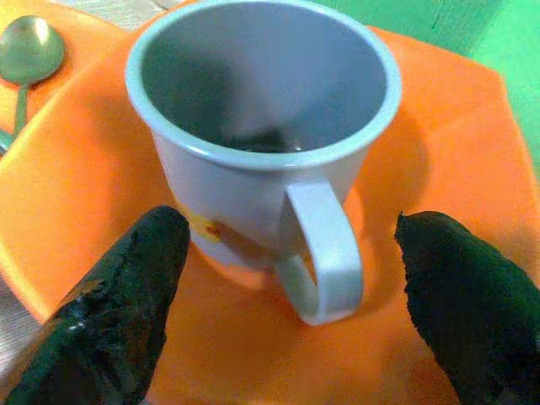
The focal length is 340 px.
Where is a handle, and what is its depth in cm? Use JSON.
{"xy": [332, 299], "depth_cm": 8.7}
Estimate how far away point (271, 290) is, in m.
0.138
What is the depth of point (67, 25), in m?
0.230
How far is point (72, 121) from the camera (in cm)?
13.4
